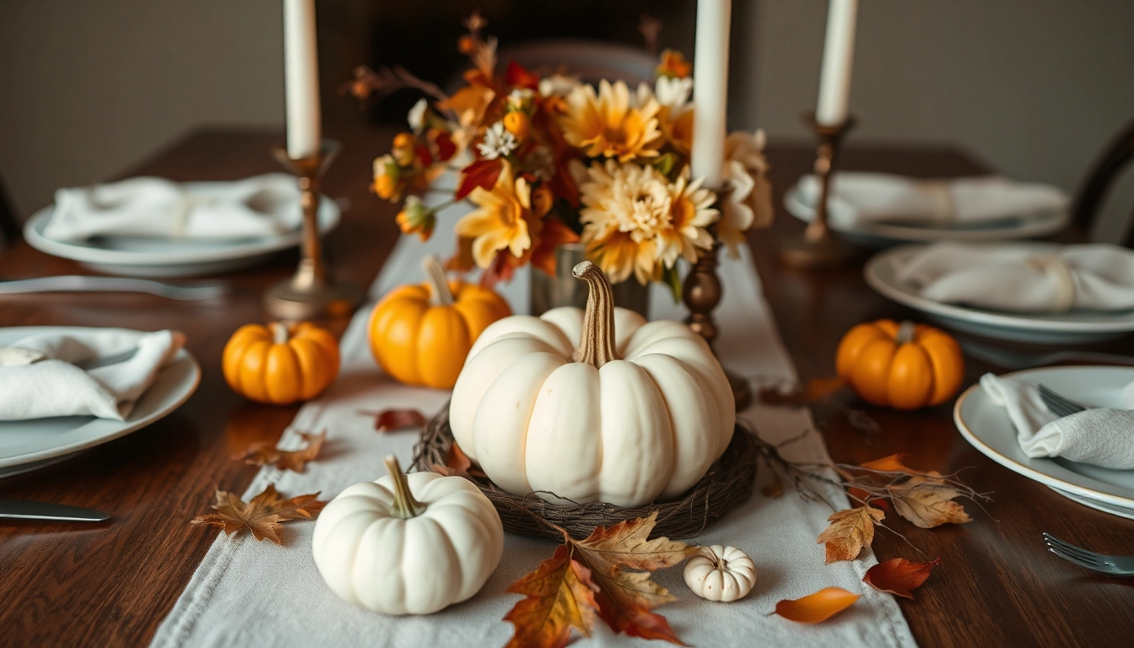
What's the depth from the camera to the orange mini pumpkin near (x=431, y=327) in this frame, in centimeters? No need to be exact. 102 cm
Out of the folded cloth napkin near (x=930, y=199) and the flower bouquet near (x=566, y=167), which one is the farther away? the folded cloth napkin
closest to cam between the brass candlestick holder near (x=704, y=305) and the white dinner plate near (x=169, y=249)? the brass candlestick holder
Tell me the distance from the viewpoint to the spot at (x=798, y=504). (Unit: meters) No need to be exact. 0.88 m
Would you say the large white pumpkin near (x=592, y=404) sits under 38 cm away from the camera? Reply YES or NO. NO
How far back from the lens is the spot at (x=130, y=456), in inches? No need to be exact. 36 in
